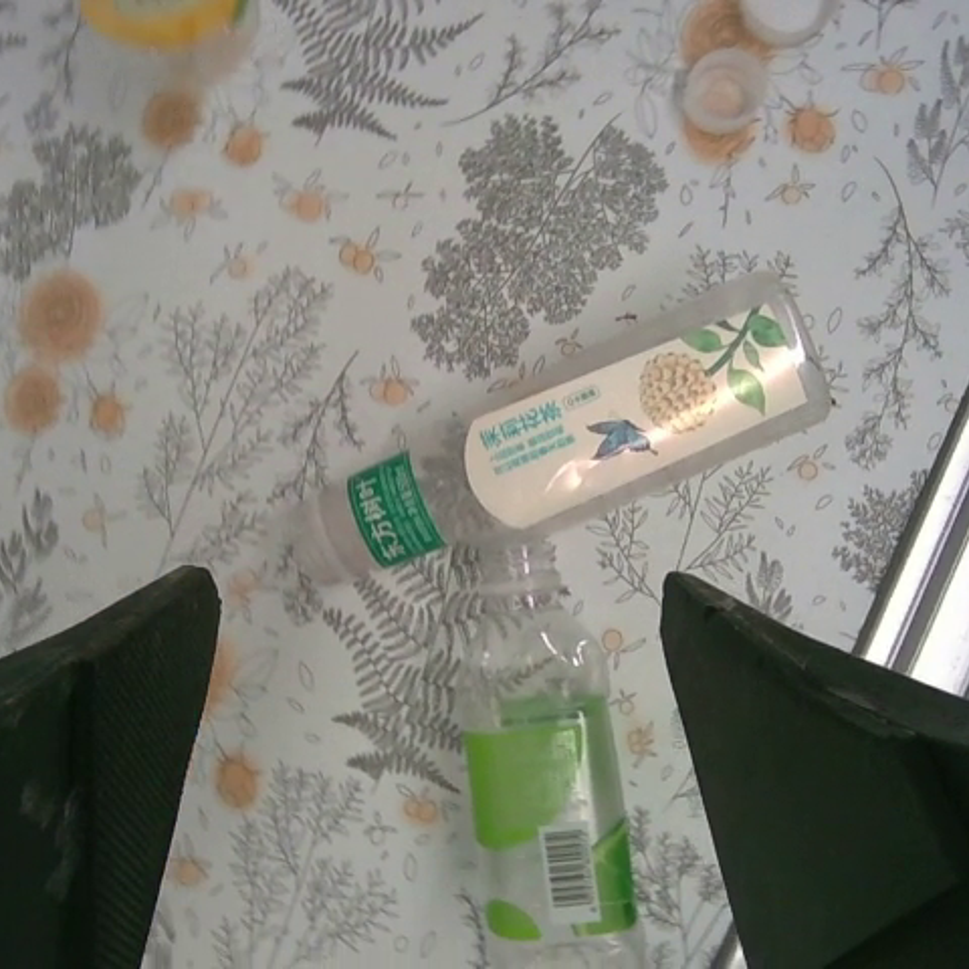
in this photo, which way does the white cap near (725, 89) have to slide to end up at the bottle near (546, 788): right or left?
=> left
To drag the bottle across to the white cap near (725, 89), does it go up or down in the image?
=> up
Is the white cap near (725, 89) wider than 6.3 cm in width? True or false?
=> False
